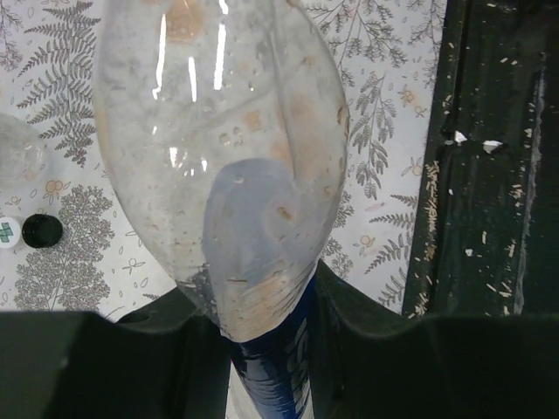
Prompt: How far is the surface at (x=90, y=359) from me, looking through this camera?
Response: 3.5 centimetres

Prompt: How far is the surface at (x=252, y=99) from me, looking through this camera?
Response: 6.2 centimetres

Prompt: How far is the surface at (x=191, y=223) from me, looking through this camera?
Response: 6.6 centimetres

Prompt: How far is the surface at (x=478, y=215) from me, looking through this camera?
Response: 28.5 centimetres

Prompt: How far is the surface at (x=183, y=272) from me, looking through this camera?
Response: 7.2 centimetres

